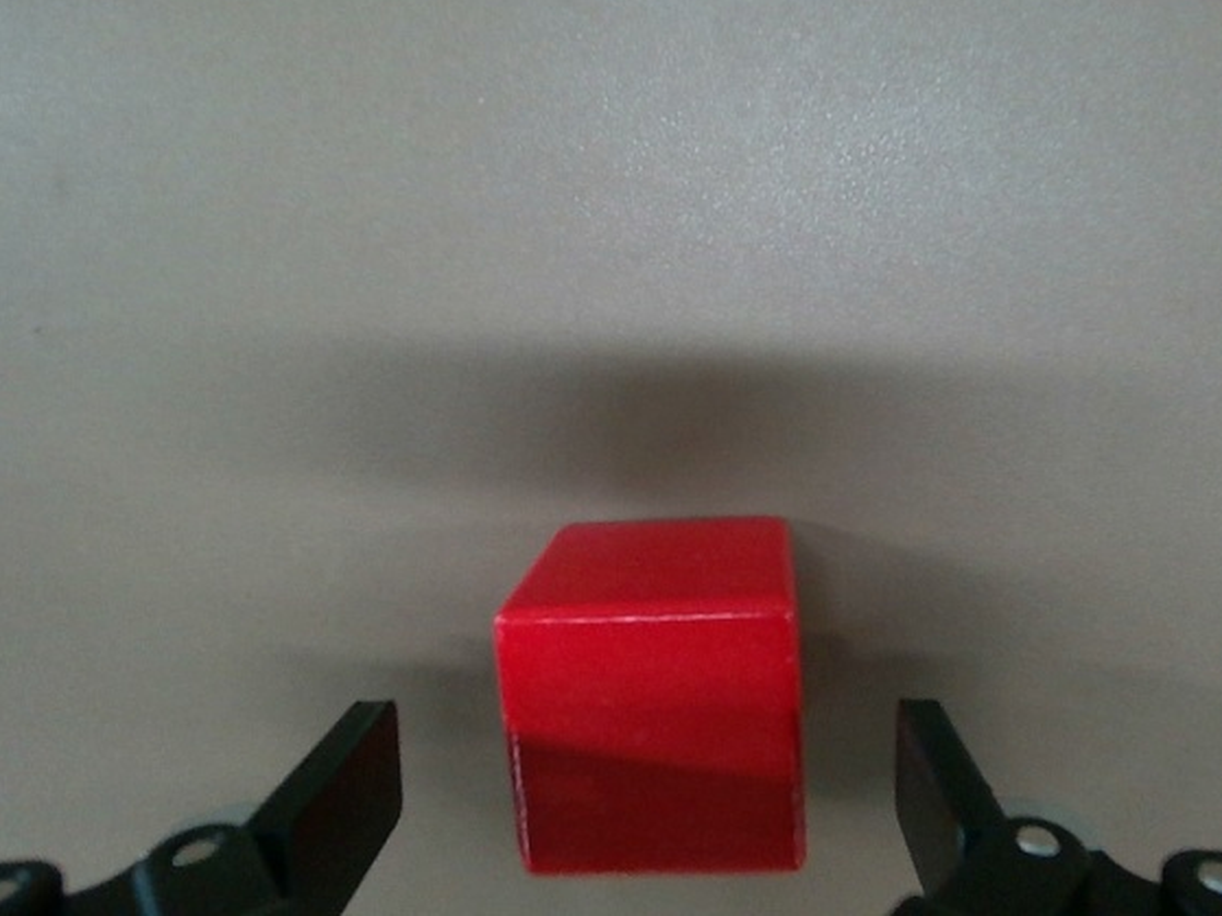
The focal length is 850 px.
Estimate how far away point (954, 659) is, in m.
0.182
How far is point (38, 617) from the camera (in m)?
0.193
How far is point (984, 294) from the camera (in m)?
0.169
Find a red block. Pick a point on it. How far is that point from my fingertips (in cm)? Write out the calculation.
Where the fingertips would meet: at (648, 721), depth ≈ 16.4 cm
Red block: at (648, 632), depth ≈ 13.7 cm
Ahead = object depth - fingertip depth = 13.7 - 16.4 = -2.7 cm
Right of the fingertips ≈ 0.2 cm
Down from the fingertips ≈ -2.5 cm
Straight-line distance = √(ahead² + right² + down²) = √((-2.7)² + 0.2² + (-2.5)²) = 3.7 cm
